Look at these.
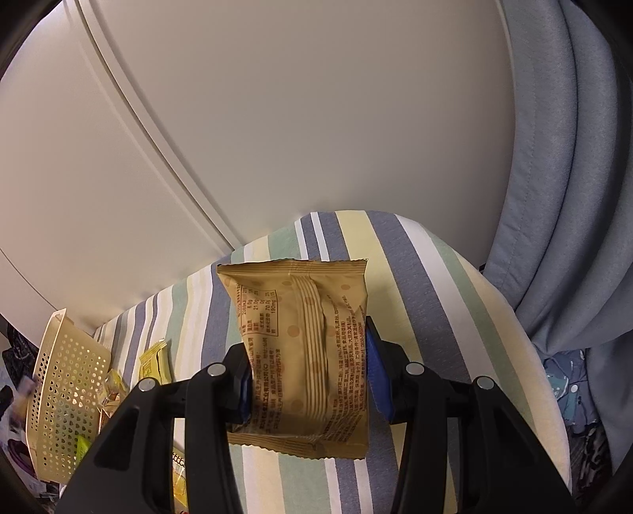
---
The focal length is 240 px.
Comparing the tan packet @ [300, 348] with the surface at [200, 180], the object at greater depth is the surface at [200, 180].
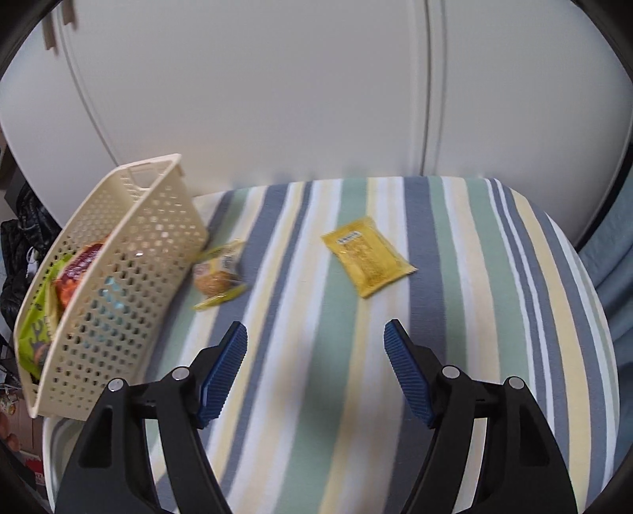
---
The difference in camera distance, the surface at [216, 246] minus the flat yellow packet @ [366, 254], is 52 mm.
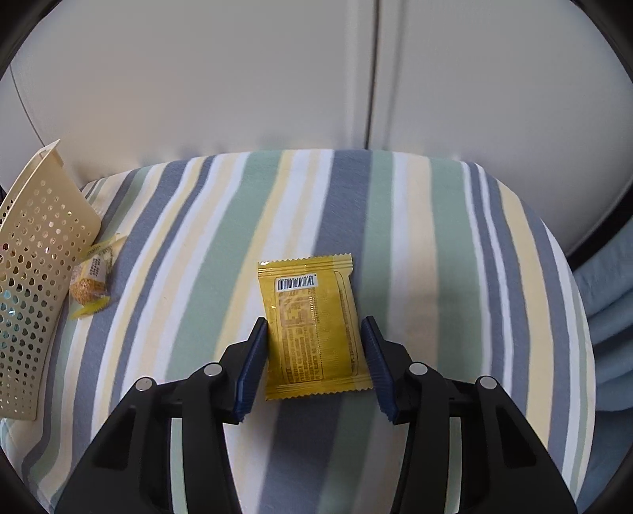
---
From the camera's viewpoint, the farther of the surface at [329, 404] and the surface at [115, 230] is the surface at [115, 230].
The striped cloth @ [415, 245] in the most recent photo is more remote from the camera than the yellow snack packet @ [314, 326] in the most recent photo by 30 mm.
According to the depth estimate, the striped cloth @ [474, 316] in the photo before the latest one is 165 mm from the camera.
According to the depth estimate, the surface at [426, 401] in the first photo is 60 mm from the camera.
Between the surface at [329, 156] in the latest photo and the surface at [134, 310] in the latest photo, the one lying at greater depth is the surface at [329, 156] in the latest photo.
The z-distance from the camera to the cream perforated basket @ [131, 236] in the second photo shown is 155 mm.
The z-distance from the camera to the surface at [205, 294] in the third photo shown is 139 mm.
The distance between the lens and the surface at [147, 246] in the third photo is 160 mm.
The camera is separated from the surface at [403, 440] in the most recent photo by 94 mm.
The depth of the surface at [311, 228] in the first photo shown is 245 mm.
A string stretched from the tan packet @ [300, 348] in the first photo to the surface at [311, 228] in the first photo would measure 169 mm.
